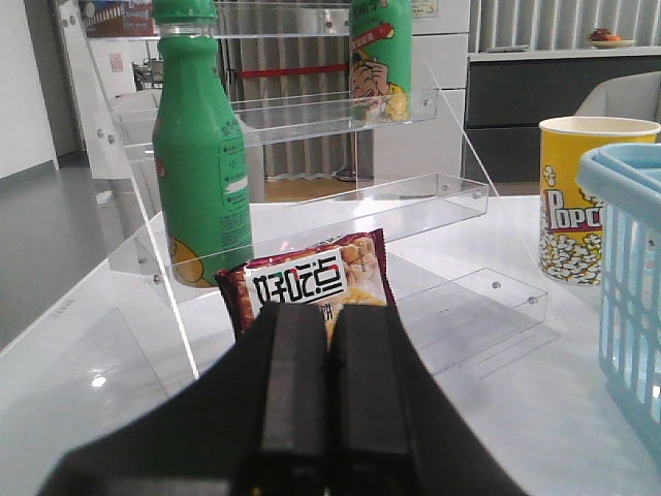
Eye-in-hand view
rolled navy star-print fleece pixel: Not in view.
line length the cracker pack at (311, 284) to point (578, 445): 217 millimeters.
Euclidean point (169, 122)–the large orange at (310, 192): No large orange in view.
